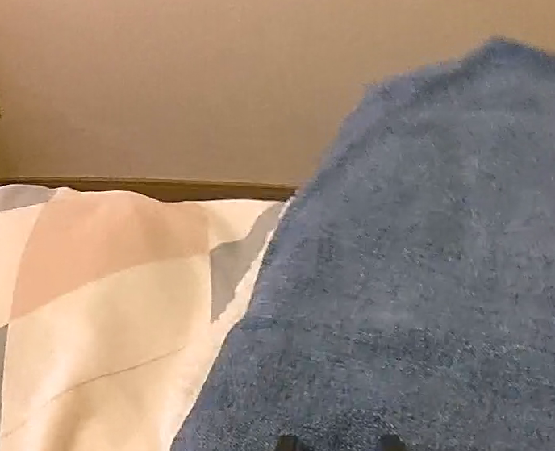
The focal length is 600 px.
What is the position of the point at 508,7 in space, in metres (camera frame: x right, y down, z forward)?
(0.426, -0.429, 1.033)

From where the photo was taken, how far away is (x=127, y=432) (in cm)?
25.3

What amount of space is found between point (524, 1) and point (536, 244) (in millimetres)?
1006

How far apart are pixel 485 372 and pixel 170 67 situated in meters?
1.340

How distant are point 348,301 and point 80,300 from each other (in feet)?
0.574

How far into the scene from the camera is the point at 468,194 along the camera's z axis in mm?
212

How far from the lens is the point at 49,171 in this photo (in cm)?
175.0

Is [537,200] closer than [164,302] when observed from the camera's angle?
Yes

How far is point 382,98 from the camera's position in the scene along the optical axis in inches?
10.52

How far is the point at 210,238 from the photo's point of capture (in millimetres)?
367

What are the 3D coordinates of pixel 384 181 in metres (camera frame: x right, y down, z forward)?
(0.039, -0.017, 0.220)

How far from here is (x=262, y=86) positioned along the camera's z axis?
4.374 ft

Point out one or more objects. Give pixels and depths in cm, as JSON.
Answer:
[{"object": "blue terry towel", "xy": [547, 290], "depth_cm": 17.4}]

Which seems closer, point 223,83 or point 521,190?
point 521,190

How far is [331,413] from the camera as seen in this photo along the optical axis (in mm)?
150

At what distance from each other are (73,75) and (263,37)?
22.11 inches

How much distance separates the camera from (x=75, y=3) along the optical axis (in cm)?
135.5

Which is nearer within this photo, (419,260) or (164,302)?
(419,260)
